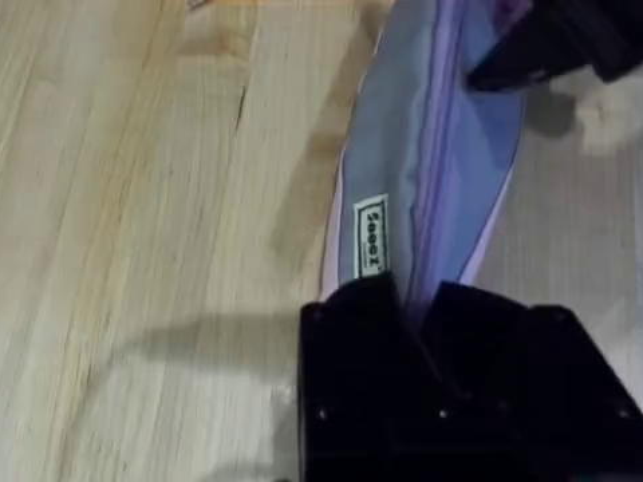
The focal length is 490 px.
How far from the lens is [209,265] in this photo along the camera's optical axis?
268mm

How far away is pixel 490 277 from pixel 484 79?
0.11 metres

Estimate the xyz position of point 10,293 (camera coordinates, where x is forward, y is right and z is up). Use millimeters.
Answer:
(262, -175, -30)

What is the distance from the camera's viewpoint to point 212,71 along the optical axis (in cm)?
30.0

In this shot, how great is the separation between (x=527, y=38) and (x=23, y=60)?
0.957 ft

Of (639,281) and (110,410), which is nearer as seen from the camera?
(110,410)

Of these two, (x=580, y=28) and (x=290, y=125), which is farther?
(x=290, y=125)

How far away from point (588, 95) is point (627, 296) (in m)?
0.12

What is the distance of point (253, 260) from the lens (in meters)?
0.27

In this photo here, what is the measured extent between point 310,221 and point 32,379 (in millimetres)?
172

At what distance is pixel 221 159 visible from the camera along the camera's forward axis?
0.28 m

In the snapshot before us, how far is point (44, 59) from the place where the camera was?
0.30 m

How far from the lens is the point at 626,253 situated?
276 millimetres

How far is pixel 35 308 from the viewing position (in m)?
0.26

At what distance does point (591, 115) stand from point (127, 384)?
30.3 centimetres

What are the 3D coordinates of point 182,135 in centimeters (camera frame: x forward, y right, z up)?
(28.9, -8.3, 6.3)

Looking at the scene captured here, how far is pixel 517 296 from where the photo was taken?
0.27 metres

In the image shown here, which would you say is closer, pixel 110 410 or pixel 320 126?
pixel 110 410

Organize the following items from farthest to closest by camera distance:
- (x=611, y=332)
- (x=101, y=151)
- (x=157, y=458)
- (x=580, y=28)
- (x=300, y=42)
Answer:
(x=300, y=42), (x=101, y=151), (x=611, y=332), (x=157, y=458), (x=580, y=28)

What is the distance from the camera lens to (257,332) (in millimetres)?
259

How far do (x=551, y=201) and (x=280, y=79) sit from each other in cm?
17.2

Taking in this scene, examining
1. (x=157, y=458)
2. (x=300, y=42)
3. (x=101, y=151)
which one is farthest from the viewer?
(x=300, y=42)

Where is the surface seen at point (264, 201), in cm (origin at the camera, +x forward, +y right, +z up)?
(27.9, -3.3, 2.3)
